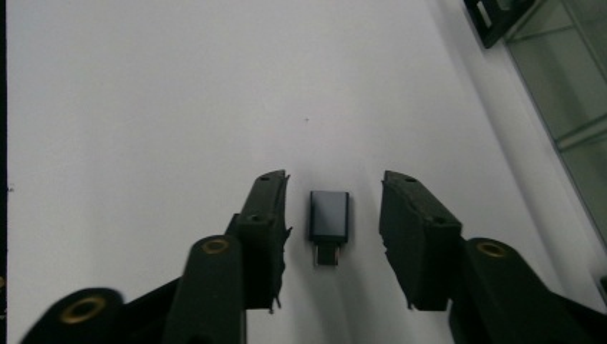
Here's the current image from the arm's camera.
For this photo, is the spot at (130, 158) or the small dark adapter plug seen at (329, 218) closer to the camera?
The small dark adapter plug seen at (329, 218)

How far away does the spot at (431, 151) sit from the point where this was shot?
12.2 cm

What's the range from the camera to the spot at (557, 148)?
11.6 cm

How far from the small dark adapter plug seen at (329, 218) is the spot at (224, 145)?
5.4 cm

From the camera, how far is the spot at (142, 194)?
12.8 cm

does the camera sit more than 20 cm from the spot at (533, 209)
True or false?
False

